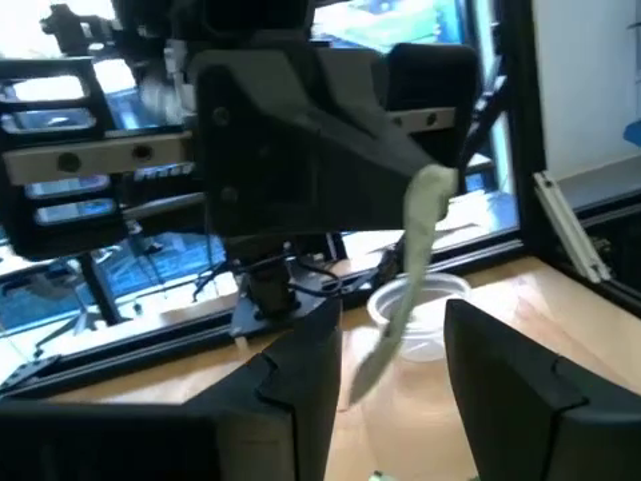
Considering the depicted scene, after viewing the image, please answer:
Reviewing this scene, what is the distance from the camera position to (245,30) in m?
0.17

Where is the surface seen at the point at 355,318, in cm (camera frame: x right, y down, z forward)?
(4.6, 10.0, 55.4)

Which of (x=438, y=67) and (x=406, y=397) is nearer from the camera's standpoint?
(x=438, y=67)

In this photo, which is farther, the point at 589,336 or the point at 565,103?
the point at 565,103

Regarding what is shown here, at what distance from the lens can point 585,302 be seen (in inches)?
17.81

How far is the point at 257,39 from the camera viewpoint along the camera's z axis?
0.542 feet

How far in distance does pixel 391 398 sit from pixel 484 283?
0.759ft

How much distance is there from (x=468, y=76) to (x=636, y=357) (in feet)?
1.04

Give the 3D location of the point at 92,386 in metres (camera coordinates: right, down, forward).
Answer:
(-0.297, 0.191, 0.573)

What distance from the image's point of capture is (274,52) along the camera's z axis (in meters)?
0.14

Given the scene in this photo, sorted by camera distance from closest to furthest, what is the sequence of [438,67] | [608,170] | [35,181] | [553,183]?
1. [35,181]
2. [438,67]
3. [553,183]
4. [608,170]

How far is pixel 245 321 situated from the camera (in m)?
0.58

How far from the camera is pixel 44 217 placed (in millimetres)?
141

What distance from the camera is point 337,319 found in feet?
0.31

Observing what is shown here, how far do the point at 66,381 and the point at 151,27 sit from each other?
1.747 feet

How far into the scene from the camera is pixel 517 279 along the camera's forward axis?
1.753 feet

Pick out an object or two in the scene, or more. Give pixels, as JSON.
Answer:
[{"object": "Stevia packet", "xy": [411, 273]}]
